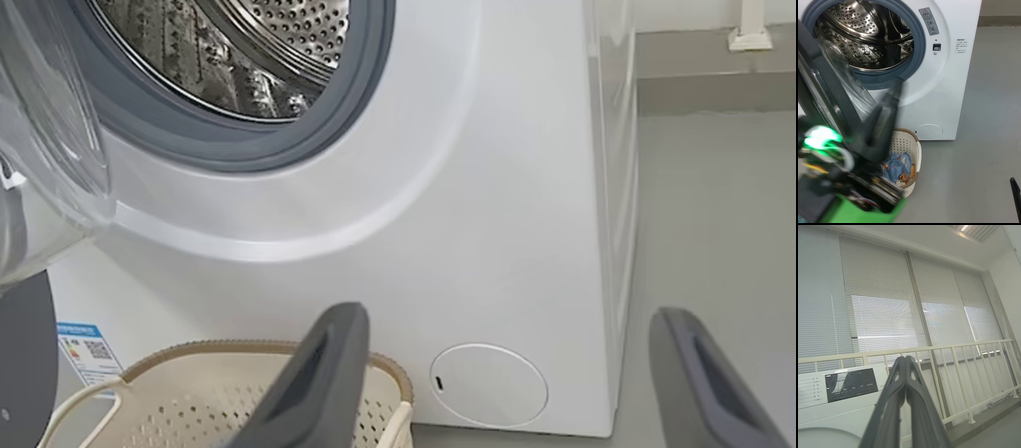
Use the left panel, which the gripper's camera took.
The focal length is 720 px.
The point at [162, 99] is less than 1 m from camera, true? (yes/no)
Yes.
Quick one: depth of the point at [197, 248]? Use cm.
65
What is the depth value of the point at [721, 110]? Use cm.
113
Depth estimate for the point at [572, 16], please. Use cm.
42
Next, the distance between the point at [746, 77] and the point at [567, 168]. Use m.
0.78
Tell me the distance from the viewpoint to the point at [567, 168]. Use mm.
481
